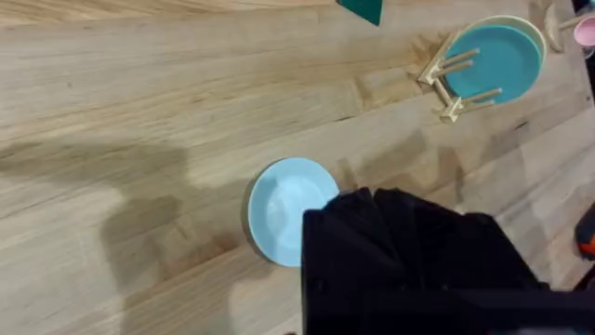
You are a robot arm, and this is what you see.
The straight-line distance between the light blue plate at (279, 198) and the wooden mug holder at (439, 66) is 31.2 centimetres.
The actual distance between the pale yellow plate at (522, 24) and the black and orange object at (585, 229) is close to 52.5 centimetres.
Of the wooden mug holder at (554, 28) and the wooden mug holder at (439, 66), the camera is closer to the wooden mug holder at (439, 66).
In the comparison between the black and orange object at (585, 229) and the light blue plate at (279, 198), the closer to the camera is the light blue plate.
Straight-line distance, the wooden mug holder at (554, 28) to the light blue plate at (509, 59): 40.0 centimetres.
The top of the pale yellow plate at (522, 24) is 12.1 centimetres above the table.
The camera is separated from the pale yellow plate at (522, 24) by 42.2 centimetres.
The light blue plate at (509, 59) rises 11.7 centimetres from the table.
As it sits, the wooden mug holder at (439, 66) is 5.4 centimetres tall.
